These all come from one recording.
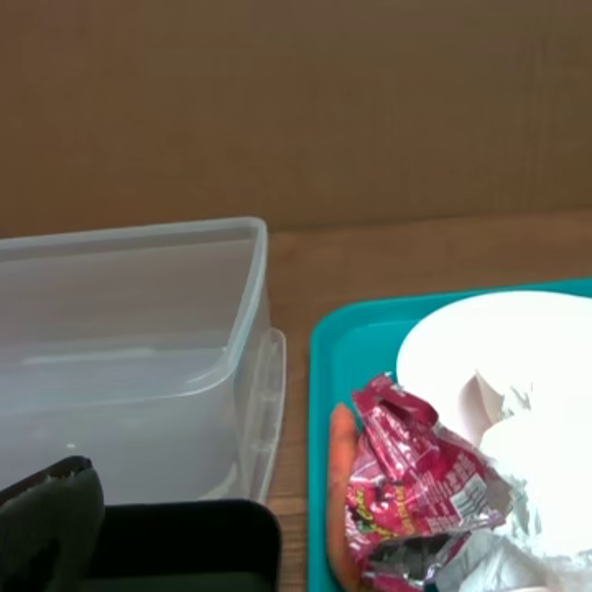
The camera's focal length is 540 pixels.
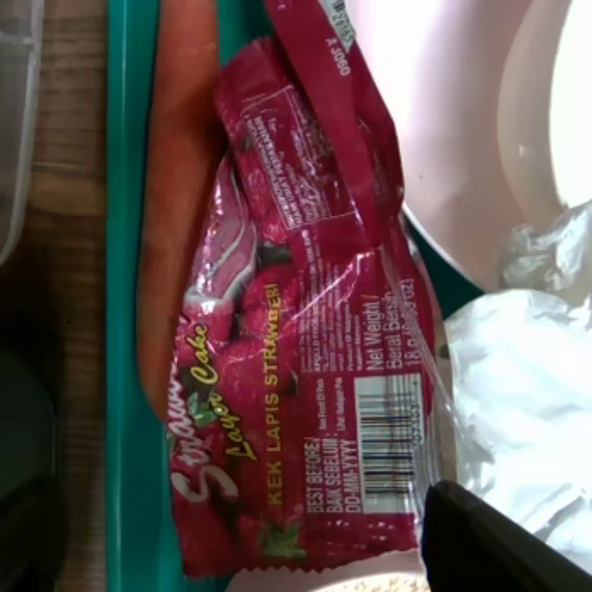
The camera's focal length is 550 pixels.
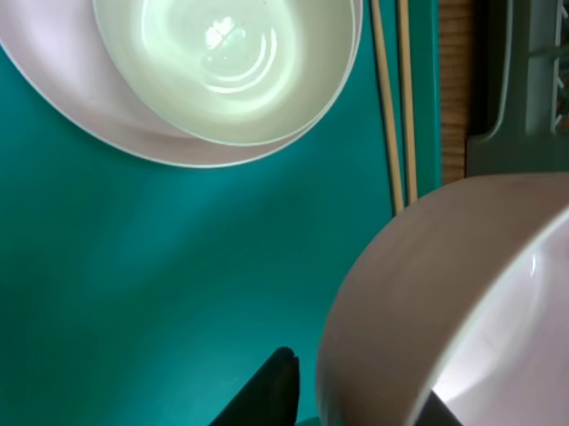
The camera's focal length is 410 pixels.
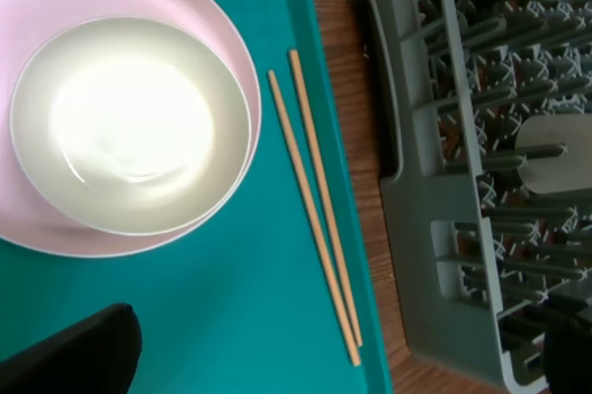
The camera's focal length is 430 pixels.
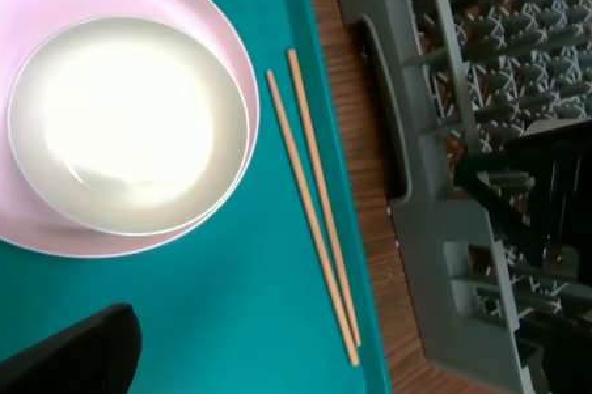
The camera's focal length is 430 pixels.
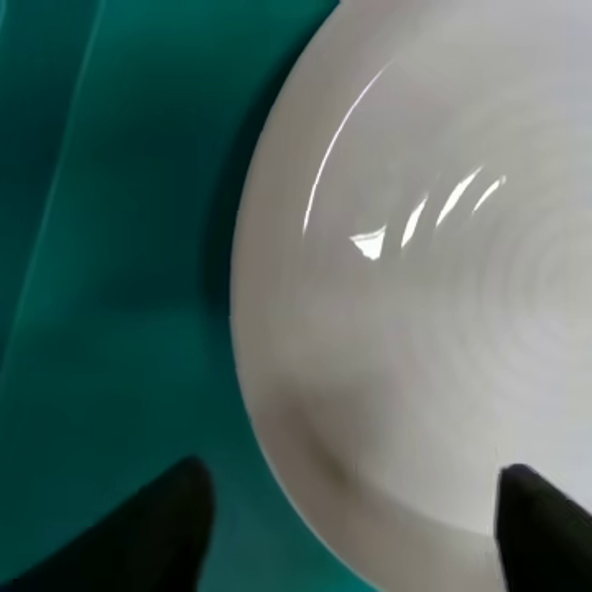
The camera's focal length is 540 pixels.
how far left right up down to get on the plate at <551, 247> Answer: The alignment correction needed for the plate at <551, 247> in the end effector's frame is 0.05 m to the right and 0.02 m up.
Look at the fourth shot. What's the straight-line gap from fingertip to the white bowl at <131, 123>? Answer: Measured from the fingertips, the white bowl at <131, 123> is 0.23 m away.
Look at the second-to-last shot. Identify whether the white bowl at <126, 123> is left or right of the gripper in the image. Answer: To grasp the white bowl at <126, 123>, the jaws have to slide left.
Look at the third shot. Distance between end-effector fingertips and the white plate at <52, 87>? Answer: The white plate at <52, 87> sits 0.19 m from the gripper's fingertips.
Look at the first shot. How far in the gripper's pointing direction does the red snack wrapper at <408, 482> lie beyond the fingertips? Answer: Measured along the approach axis, the fingertips are short of the red snack wrapper at <408, 482> by 0.13 m.
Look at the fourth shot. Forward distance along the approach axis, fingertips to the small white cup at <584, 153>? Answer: Along where the gripper points, the separation between its tips and the small white cup at <584, 153> is 0.25 m.
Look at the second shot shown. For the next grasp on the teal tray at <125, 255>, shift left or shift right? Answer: Relative to my fingers, the teal tray at <125, 255> is on my left.
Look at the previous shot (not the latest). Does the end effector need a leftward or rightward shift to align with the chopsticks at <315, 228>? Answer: Relative to the end effector, the chopsticks at <315, 228> falls on the left.
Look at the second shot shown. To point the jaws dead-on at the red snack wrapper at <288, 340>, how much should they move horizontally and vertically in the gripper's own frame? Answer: Pointing the fingers straight at the red snack wrapper at <288, 340> calls for a shift of 0.01 m to the right and 0.00 m up.
